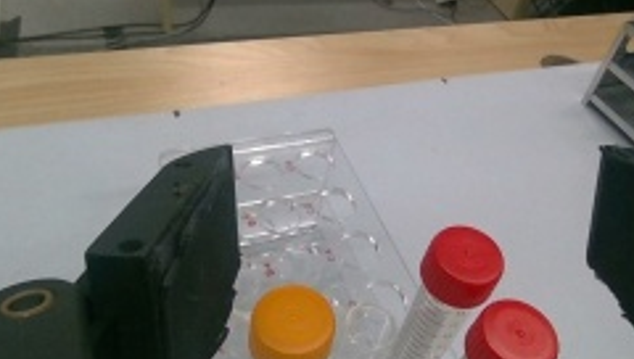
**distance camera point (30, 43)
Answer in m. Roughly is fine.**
Roughly 1.53 m from the viewpoint.

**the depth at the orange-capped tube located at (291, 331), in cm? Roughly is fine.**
Looks like 14 cm.

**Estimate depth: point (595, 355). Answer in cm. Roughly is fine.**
Depth: 28 cm.

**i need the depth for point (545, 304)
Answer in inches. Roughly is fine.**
About 12 in.

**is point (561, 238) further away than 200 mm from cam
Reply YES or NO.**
YES.

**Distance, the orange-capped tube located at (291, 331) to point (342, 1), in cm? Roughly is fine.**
Close to 187 cm.

